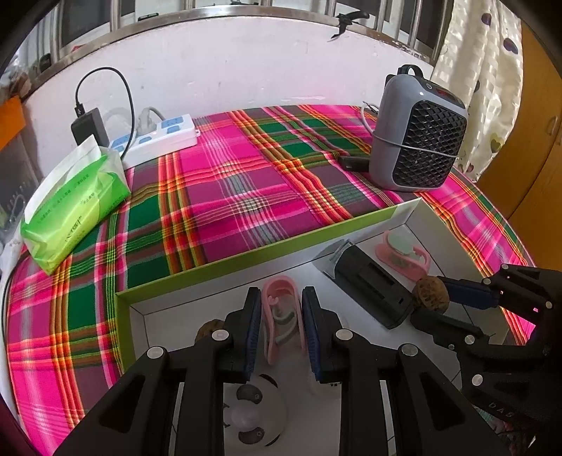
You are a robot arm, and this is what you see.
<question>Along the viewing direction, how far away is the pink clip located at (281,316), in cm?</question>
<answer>11.8 centimeters</answer>
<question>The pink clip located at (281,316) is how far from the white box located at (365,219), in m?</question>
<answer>0.087 meters</answer>
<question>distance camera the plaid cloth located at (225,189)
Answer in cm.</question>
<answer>20.0 centimeters</answer>
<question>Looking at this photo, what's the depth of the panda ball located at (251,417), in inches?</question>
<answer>2.9 inches</answer>
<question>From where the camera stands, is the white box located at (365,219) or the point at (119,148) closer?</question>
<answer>The white box located at (365,219)</answer>
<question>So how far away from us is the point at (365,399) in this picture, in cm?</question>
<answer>4.6 centimeters</answer>
